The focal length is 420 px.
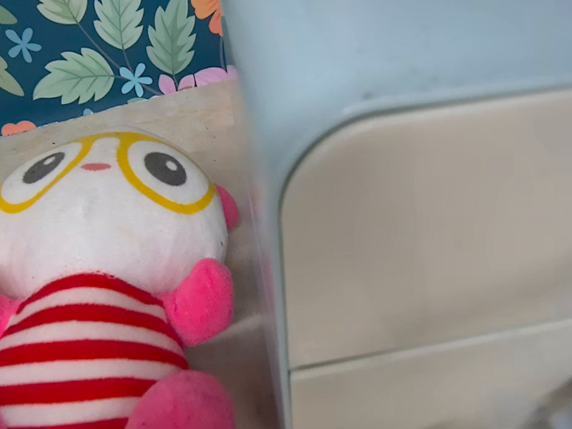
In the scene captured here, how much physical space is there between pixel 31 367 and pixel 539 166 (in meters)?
0.156

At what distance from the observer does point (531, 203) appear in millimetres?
73

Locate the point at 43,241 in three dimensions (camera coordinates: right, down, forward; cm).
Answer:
(-10.4, 1.1, 16.9)

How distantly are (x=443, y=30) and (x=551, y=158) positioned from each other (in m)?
0.025

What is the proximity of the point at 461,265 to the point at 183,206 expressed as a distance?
0.487ft

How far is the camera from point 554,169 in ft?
0.227

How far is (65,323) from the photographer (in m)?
0.148

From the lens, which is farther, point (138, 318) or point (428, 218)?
point (138, 318)

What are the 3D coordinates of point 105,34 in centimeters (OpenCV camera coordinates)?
(-17.8, -16.2, 40.5)

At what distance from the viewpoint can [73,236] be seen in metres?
0.169

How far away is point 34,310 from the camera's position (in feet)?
0.501

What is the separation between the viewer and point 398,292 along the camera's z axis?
0.262 feet

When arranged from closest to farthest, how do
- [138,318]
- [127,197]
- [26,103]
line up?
[138,318]
[127,197]
[26,103]

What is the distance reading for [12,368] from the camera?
137mm

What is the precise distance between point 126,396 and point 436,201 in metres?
0.126

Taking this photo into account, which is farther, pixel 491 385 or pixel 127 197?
pixel 127 197

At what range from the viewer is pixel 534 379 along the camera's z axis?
112 millimetres

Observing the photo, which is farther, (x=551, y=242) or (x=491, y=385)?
(x=491, y=385)

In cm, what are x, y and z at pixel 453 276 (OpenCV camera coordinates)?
(3.0, 1.1, 8.0)

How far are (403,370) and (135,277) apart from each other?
0.395 feet

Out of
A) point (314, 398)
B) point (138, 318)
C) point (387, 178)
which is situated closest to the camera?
point (387, 178)

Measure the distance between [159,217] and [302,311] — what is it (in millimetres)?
129

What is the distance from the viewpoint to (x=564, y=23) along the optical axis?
2.87 inches
